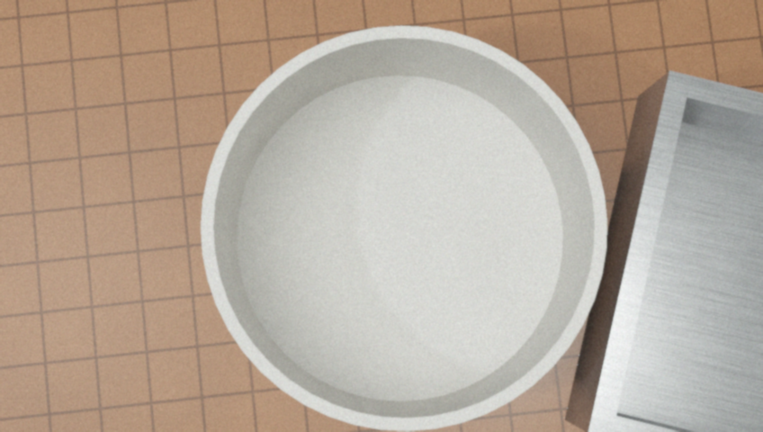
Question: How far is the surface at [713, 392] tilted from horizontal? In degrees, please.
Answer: 0°

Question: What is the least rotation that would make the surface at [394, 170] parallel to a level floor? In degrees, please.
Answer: 0°

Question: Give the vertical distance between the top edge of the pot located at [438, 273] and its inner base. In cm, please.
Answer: 3.9 centimeters

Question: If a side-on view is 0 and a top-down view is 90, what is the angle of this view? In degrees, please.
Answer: 85°

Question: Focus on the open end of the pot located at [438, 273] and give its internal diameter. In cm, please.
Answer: 9.6 centimeters

